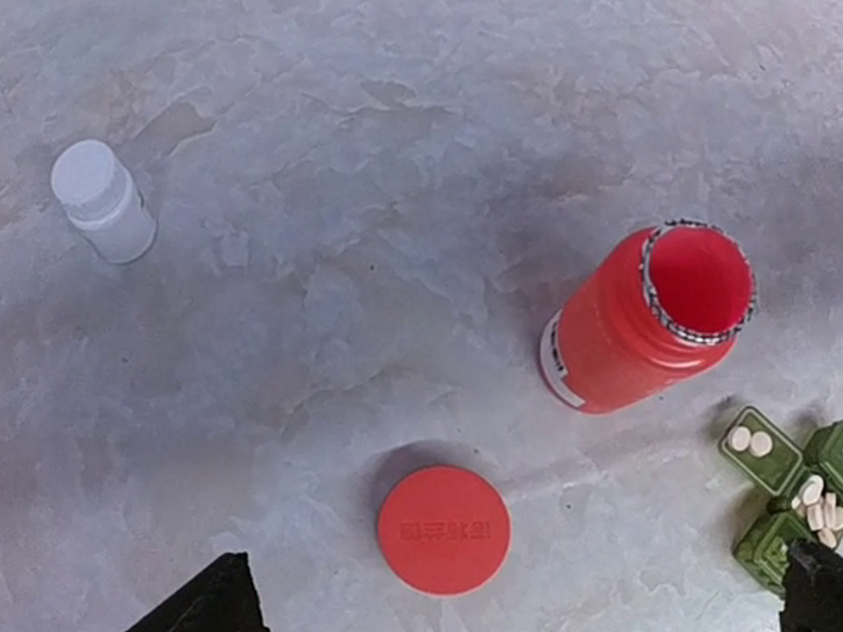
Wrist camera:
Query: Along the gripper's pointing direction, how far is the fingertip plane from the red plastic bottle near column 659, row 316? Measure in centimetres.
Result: 9.6 centimeters in the pointing direction.
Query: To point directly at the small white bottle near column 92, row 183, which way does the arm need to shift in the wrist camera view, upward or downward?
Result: Up from the camera's view.
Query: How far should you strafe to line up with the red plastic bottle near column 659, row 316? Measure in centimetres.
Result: Something like 4.2 centimeters to the right.
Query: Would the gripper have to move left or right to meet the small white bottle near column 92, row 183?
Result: Left, that's it.
